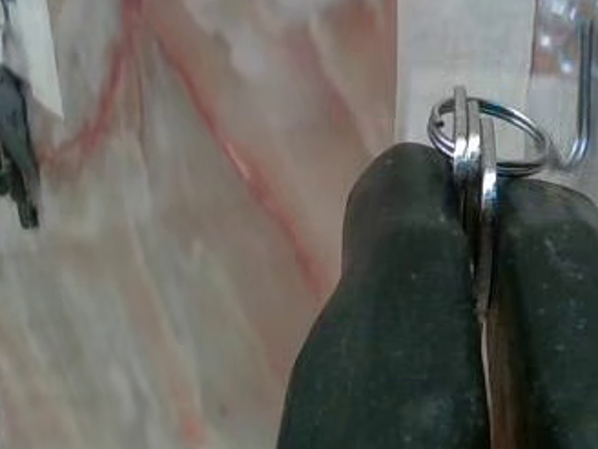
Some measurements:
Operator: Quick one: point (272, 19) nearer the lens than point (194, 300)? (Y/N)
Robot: Y
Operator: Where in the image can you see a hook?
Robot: (586, 84)
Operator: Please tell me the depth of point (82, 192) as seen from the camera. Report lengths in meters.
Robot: 0.318
